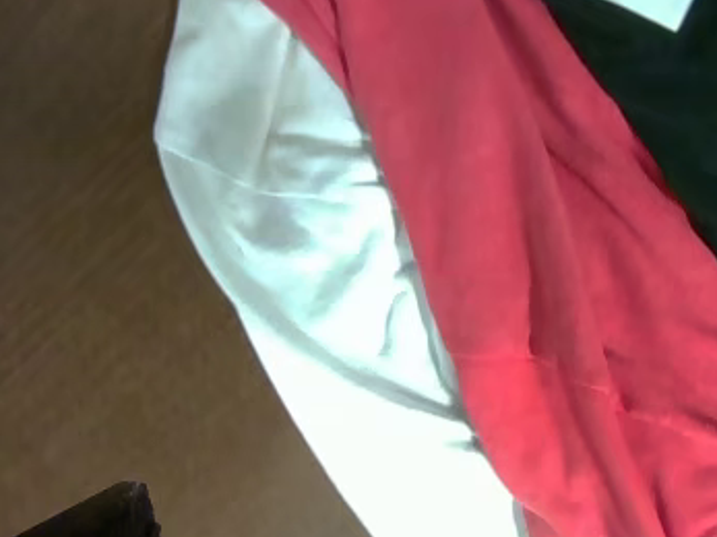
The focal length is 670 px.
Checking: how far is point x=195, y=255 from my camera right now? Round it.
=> 26 cm.
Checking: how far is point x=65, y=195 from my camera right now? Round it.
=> 27 cm.
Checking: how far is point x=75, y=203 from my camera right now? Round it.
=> 27 cm.
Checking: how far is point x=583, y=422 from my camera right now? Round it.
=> 21 cm.
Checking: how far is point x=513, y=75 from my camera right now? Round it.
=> 21 cm.
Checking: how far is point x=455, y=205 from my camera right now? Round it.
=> 22 cm.
